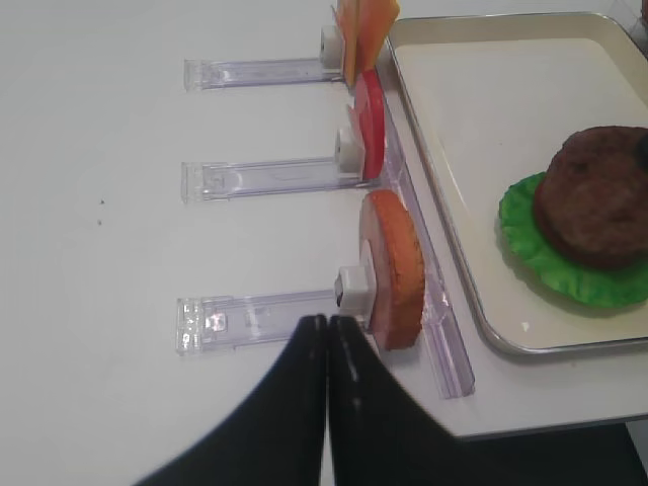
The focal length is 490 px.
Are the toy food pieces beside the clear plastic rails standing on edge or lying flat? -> Standing on edge
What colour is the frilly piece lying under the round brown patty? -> Bright green
what depth is the white tray at (456, 112) at
Give it in centimetres. Roughly is fine. Leave out the unit. -> 44
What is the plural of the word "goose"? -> Geese
For this image, determine the depth of the spot at pixel (480, 43). Give it in centimetres. Roughly is fine. Leave out the unit. -> 49
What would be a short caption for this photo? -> Toy burger pieces on a white table
What distance separates the spot at pixel (240, 24) from the camera, in centimetres? Roughly is fine. Leave out the unit. -> 49
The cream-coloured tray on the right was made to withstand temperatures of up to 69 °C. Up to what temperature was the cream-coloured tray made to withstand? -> It was made to withstand up to 69 °C.
